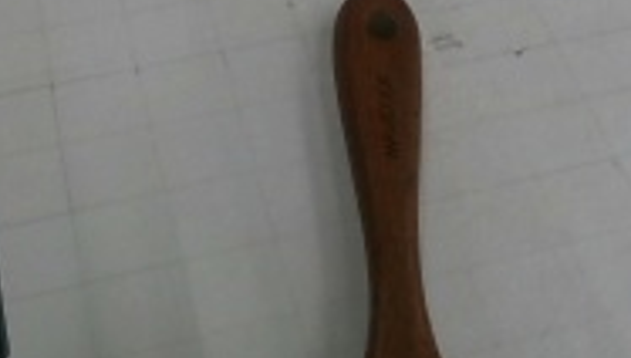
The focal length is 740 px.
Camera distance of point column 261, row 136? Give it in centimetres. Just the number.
19.5

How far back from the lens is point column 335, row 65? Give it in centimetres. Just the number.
19.9

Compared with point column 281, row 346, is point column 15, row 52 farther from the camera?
yes

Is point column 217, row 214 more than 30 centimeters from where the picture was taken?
no

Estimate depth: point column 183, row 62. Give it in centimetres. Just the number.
20.4

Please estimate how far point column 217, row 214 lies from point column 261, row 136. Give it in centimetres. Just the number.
2.5

